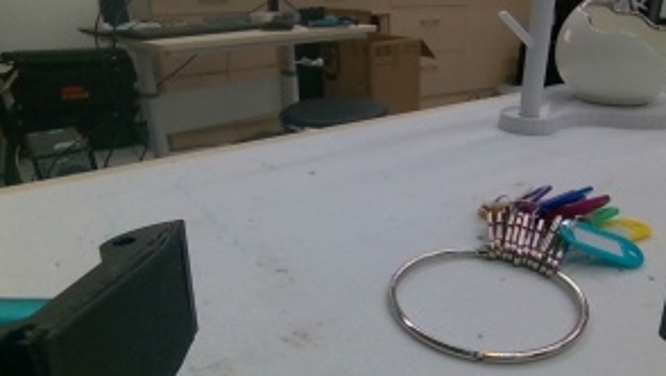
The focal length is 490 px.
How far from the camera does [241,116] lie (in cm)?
212.0

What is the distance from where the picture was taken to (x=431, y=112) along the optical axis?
0.556 m

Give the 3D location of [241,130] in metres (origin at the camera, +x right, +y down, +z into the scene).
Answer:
(-0.380, -0.241, 2.137)

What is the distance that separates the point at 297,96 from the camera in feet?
7.196

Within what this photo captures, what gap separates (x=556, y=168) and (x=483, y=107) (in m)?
0.207

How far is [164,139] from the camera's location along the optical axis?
5.917ft

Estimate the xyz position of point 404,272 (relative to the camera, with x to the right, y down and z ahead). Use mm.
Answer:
(36, 43, 245)

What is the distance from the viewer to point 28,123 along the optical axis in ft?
7.540

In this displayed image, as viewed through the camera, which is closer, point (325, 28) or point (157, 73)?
point (325, 28)

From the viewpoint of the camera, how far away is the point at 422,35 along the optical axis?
110.03 inches

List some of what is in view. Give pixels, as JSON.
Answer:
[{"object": "ring", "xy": [488, 309]}]

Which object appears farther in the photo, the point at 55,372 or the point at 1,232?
the point at 1,232

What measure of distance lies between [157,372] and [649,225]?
301 millimetres

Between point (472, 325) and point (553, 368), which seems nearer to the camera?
point (553, 368)

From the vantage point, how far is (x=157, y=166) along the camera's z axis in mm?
416

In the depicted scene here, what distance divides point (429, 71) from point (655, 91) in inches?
98.09

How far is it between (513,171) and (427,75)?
2.642m

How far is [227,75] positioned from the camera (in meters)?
2.033
